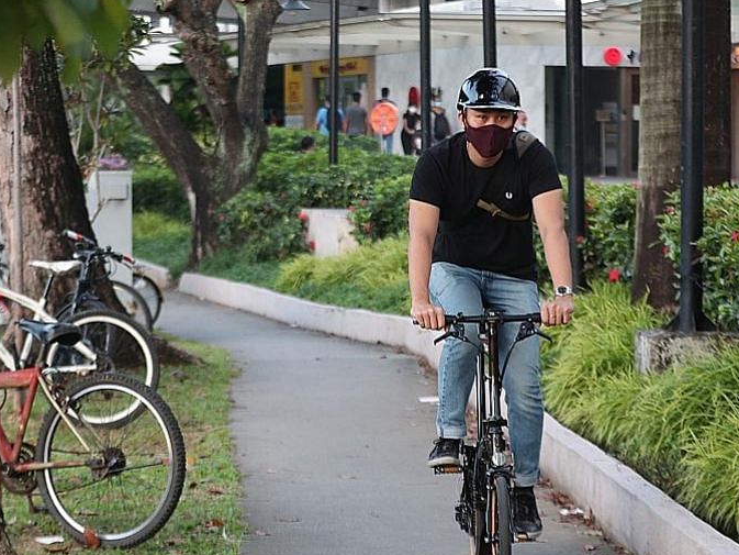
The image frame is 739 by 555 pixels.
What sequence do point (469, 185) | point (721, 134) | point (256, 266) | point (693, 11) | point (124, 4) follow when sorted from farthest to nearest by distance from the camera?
point (256, 266) > point (721, 134) > point (693, 11) > point (469, 185) > point (124, 4)

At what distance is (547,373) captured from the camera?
856 inches

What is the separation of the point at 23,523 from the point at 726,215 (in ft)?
17.3

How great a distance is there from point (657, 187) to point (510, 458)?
9139mm

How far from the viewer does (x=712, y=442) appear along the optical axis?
15006 millimetres

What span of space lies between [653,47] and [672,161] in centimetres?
78

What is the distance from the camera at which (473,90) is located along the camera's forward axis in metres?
13.3

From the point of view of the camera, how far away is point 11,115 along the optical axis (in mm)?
24586

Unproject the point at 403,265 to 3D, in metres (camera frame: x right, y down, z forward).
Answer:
(0.36, -0.13, 36.76)

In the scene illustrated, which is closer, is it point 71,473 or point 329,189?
point 71,473

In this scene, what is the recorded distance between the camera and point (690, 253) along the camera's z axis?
19.1 m

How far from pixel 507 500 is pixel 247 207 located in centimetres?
3344

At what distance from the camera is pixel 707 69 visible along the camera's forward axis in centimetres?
2215

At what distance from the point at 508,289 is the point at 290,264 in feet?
93.4

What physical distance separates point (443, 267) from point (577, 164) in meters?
12.3

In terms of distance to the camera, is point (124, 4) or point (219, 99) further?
point (219, 99)

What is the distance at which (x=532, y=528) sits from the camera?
13.8 m

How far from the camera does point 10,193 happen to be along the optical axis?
79.8 feet

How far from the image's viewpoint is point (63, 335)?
16.5 metres

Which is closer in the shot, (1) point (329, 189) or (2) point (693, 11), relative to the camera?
(2) point (693, 11)

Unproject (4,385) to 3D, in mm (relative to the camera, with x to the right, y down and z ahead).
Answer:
(-1596, 471, 15002)

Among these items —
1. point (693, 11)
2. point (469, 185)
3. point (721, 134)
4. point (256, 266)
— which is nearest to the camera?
point (469, 185)

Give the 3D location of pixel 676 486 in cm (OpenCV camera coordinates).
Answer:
(138, 93, 1535)
